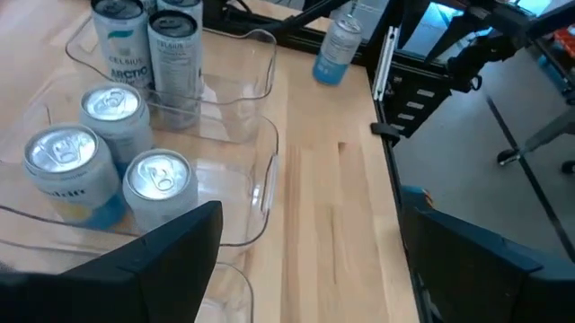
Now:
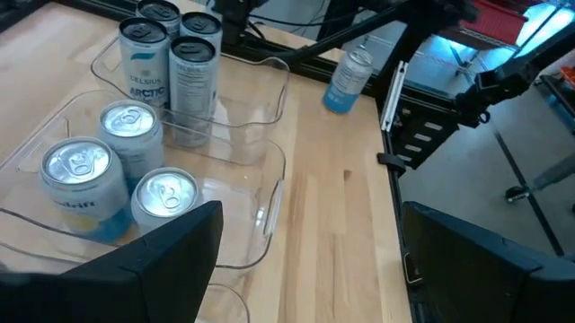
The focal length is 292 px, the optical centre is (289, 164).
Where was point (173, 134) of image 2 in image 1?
[161, 115]
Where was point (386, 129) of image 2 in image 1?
[379, 99]
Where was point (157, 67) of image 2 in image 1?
[137, 46]
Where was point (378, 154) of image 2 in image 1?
[372, 124]
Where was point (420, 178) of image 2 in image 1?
[413, 147]
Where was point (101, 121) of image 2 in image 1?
[82, 106]
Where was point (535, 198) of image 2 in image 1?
[526, 160]
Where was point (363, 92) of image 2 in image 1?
[353, 62]
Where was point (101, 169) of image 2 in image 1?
[88, 155]
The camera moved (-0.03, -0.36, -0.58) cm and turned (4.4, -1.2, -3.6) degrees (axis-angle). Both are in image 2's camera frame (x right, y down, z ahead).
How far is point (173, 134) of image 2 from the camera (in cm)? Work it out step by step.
Match in image 1: (161, 115)
Lens distortion: small
Without the rotation = (161, 115) rotated by (-4.4, 1.2, 3.6) degrees = (172, 131)
Disparity in y = 131 - 134 = -3 px, too small to triangulate
Depth by eye ≈ 44.4 cm
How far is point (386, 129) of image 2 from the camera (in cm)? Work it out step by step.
Match in image 1: (379, 99)
Lens distortion: small
Without the rotation = (379, 99) rotated by (-4.4, 1.2, 3.6) degrees = (388, 128)
Disparity in x = 388 - 386 = 2 px, too small to triangulate
Depth by eye ≈ 63.4 cm
